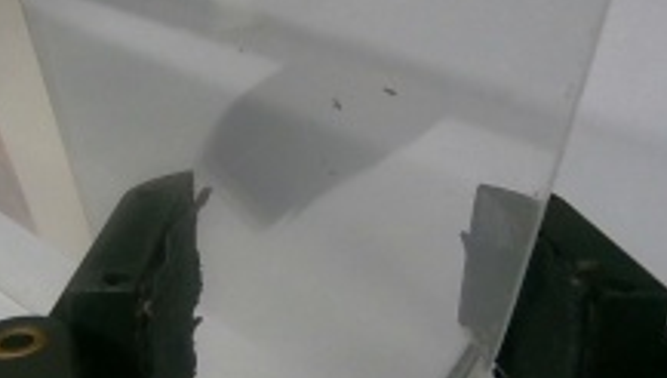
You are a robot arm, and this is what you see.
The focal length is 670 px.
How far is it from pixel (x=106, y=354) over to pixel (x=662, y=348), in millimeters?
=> 63 mm.
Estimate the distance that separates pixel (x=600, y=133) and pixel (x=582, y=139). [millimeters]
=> 7 mm.
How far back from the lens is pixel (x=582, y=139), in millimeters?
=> 231 mm.
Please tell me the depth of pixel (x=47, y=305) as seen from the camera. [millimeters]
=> 209 mm.
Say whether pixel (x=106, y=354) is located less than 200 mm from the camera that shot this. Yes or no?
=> Yes.
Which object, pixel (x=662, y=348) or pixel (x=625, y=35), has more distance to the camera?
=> Pixel (x=625, y=35).
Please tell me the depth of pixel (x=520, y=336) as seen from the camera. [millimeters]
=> 93 mm.
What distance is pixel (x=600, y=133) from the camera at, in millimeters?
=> 232 mm.
